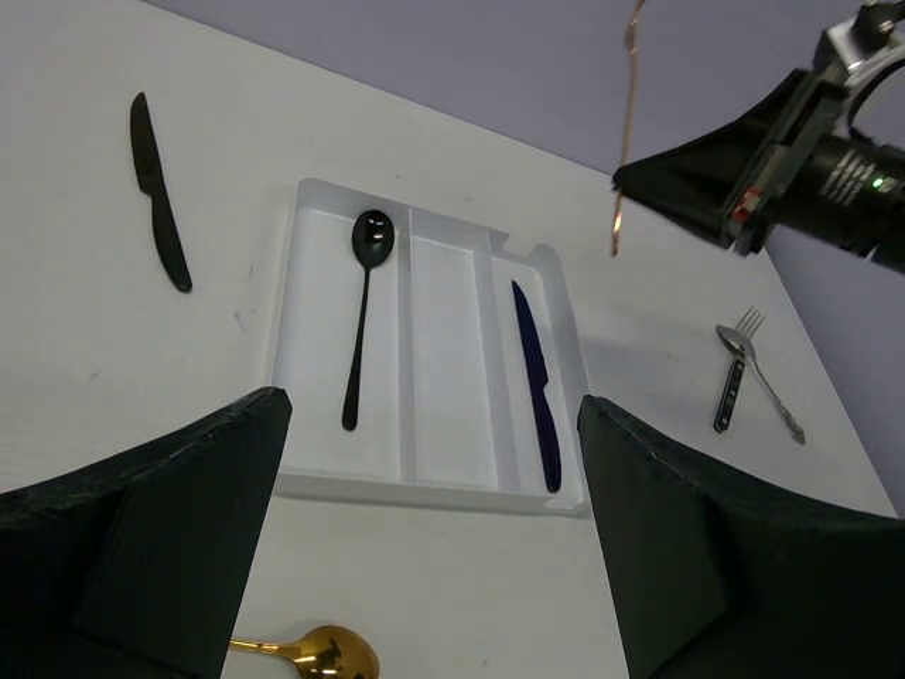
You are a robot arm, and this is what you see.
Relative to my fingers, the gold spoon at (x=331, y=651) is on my left.
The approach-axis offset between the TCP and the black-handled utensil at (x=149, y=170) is 30cm.
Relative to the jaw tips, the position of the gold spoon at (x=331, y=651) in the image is lower.
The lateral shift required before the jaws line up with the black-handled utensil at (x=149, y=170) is 24cm left.
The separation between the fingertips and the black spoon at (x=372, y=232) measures 35cm.
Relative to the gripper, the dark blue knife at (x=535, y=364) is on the right.
